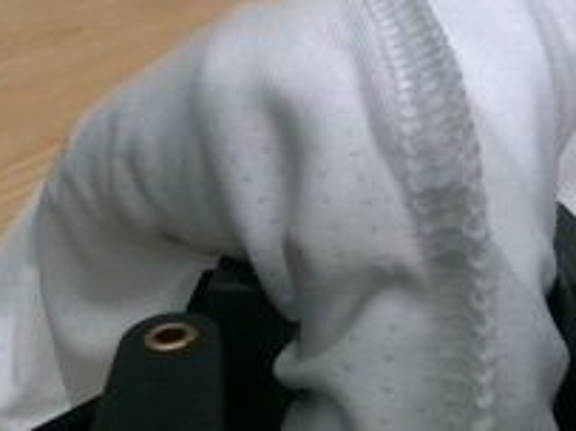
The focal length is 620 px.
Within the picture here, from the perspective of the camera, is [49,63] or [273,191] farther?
[49,63]

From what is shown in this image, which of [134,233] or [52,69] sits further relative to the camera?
[52,69]

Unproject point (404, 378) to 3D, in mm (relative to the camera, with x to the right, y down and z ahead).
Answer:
(13, 18, 68)

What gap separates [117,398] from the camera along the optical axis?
0.06 metres

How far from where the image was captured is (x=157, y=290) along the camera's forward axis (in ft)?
0.35

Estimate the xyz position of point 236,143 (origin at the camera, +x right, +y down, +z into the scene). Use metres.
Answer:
(-0.006, -0.009, 0.078)

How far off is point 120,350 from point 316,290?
2.3 centimetres

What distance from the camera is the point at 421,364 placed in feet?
0.22

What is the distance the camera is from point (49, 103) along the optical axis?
249mm

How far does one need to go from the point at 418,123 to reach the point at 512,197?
1.7 cm

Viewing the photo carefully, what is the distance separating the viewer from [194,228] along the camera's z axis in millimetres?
89

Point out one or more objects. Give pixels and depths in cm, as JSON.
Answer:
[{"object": "cloth", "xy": [347, 191], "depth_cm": 7.0}]

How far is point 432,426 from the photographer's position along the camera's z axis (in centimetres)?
6.7

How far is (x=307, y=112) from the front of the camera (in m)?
0.07

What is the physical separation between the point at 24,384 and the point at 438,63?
0.11m

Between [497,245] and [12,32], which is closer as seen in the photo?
[497,245]

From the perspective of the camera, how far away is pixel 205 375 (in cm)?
6.7

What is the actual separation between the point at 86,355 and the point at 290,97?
70 millimetres
